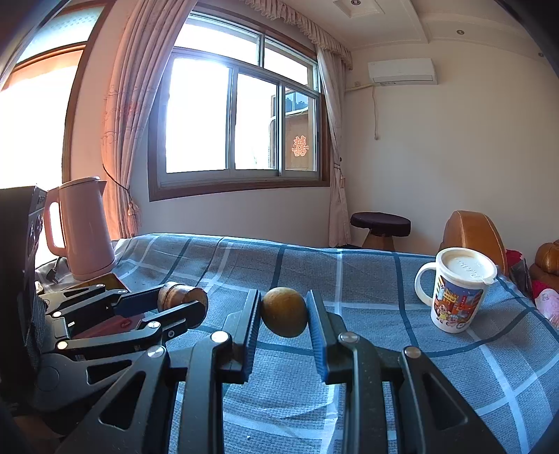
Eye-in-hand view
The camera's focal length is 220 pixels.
1. Determine the distance from pixel (179, 179) to the round brown fruit at (284, 311). (Unit: centimeters) Just the number.
134.1
2. Depth to pixel (165, 254), please. (Unit: centimeters) Just the number.
41.5
3. Given pixel (172, 243) and pixel (359, 71), return the one farther from the camera.
pixel (359, 71)
4. How far away from the viewer does the round brown fruit at (284, 311) sit (centimeters)? Just the number.
10.6
5. So how far away from us is pixel (256, 228) in this picture (centimeters)? Just the number.
168.8
6. What's the as-the-crow-flies distance from pixel (314, 182) to pixel (172, 243) (centimeters)? Just the number.
187.7
